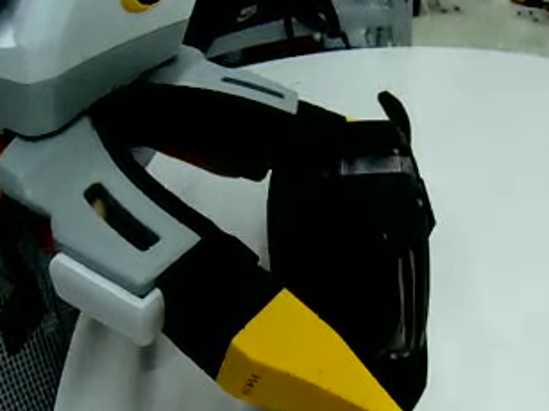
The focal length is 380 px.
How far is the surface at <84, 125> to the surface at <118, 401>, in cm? 12.9 centimeters.
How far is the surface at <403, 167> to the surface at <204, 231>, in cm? 6.4 centimeters.
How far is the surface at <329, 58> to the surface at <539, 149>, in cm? 29.7 centimeters.
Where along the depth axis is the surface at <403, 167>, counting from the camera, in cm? 11.7 centimeters.
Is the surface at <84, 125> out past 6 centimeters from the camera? Yep.
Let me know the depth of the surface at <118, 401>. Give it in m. 0.162 meters.
